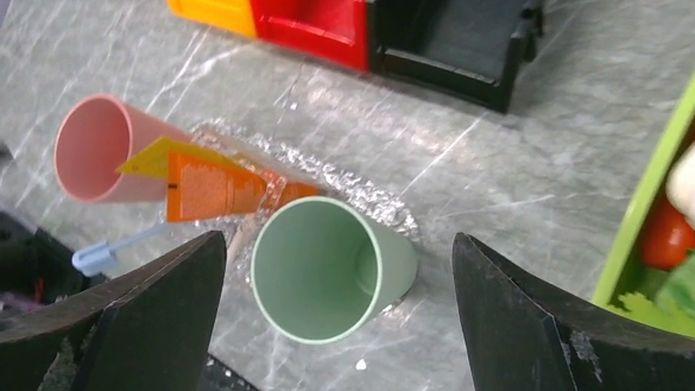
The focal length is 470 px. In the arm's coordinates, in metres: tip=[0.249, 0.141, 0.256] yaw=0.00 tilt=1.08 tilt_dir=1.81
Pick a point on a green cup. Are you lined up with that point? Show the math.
Green cup: at (329, 266)
Going straight down, the gripper lands at: (473, 253)
Gap right in the picture ≈ -0.103 m
Gap up in the picture ≈ -0.011 m
Picture right, in the arm's axes = (cos(yaw), sin(yaw)) = (cos(0.00), sin(0.00)) = (1.000, 0.000)
Picture up, in the arm's axes = (-sin(yaw), cos(yaw)) = (0.000, 1.000)
Move = gap right * picture right + gap up * picture up = -0.103 * (1.000, 0.000) + (-0.011) * (0.000, 1.000) = (-0.103, -0.011) m
New position = tip + move = (0.249, 0.141) + (-0.103, -0.011) = (0.146, 0.130) m
Distance to move = sqrt((-0.103)^2 + (-0.011)^2) = 0.104 m
Lined up (within 0.02 m)? 0.104 >= 0.02, so no
